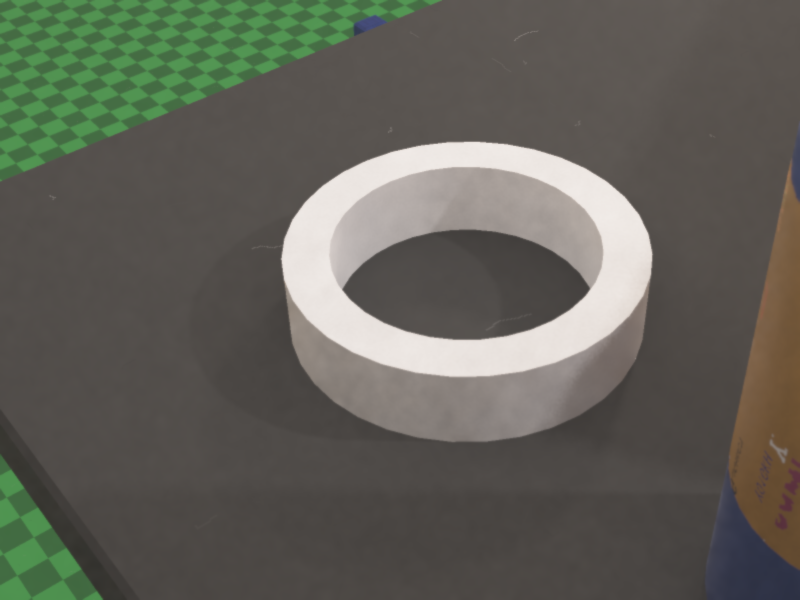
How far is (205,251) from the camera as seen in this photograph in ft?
1.261

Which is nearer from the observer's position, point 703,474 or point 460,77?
point 703,474

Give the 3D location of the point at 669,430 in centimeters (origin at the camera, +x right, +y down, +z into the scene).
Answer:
(7.0, 3.4, 32.2)

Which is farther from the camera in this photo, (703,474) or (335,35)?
(335,35)

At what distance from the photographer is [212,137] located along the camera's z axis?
43.2 cm

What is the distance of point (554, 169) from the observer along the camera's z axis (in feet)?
1.212

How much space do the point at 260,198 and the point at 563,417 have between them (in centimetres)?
13.5

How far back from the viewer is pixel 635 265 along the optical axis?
0.335 meters

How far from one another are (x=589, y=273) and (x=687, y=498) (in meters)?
0.082

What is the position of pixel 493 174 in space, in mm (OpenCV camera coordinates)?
(28, -38, 372)

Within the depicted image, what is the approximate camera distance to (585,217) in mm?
355

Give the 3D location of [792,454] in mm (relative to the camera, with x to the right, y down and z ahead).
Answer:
(72, 28, 227)

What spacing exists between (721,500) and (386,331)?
0.096 m

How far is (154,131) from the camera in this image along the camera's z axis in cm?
43.6

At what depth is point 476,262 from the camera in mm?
376

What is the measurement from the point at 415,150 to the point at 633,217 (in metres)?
0.071

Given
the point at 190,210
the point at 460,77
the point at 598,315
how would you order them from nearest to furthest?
the point at 598,315 < the point at 190,210 < the point at 460,77

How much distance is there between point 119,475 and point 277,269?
0.088m

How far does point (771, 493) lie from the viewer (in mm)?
237

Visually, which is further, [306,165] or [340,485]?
[306,165]

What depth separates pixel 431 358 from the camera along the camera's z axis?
31.1 cm

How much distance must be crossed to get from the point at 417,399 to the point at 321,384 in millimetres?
34

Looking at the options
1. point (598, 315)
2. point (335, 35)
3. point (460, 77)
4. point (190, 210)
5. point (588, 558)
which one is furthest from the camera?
point (335, 35)
